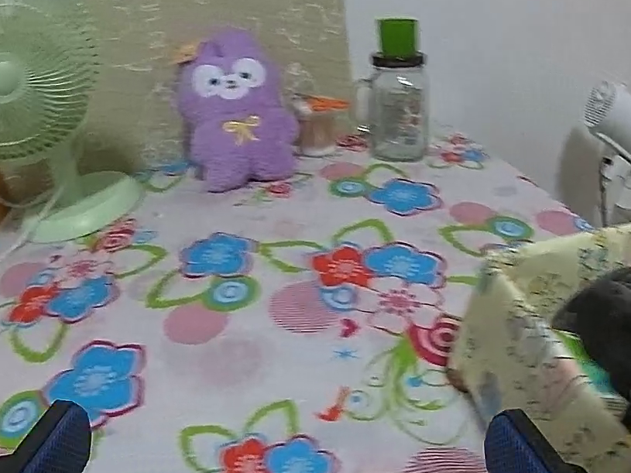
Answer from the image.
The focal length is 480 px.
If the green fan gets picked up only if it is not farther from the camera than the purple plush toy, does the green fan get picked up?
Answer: yes
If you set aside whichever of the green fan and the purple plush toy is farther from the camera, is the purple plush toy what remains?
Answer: no
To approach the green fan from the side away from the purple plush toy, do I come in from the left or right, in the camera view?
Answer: left
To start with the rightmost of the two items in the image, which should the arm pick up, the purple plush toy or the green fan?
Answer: the purple plush toy
